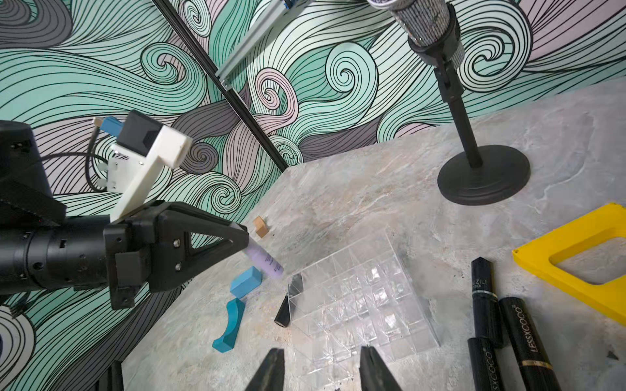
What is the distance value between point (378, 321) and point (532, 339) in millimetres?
126

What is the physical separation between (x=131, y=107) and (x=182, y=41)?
0.254 meters

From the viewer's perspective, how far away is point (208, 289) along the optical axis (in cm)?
48.7

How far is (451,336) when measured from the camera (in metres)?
0.201

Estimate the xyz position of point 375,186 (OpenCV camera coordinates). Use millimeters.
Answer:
(101, -12, 387)

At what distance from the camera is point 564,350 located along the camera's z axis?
160mm

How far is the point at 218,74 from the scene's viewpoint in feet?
2.431

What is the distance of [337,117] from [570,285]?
0.555m

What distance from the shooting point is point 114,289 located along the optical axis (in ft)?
0.550

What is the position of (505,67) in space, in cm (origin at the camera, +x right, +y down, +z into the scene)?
(32.3, -20.3, 37.7)

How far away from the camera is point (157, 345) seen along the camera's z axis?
463mm

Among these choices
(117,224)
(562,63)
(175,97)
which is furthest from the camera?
(175,97)

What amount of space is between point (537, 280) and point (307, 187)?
0.392m

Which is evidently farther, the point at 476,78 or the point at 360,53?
the point at 360,53

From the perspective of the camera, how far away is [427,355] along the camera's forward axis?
0.202m

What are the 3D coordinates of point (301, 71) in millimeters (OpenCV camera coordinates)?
(-48, -314, 605)

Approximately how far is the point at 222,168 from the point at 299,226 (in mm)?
454

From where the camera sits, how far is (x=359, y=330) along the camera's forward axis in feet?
0.817

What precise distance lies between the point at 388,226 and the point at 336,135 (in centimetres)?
39.5

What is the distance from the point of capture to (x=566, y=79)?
347 millimetres

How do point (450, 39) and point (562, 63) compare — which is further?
point (562, 63)

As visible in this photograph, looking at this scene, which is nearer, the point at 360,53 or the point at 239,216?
the point at 360,53

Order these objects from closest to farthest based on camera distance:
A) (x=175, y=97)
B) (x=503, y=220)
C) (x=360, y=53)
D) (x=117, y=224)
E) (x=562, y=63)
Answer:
(x=117, y=224)
(x=503, y=220)
(x=562, y=63)
(x=360, y=53)
(x=175, y=97)
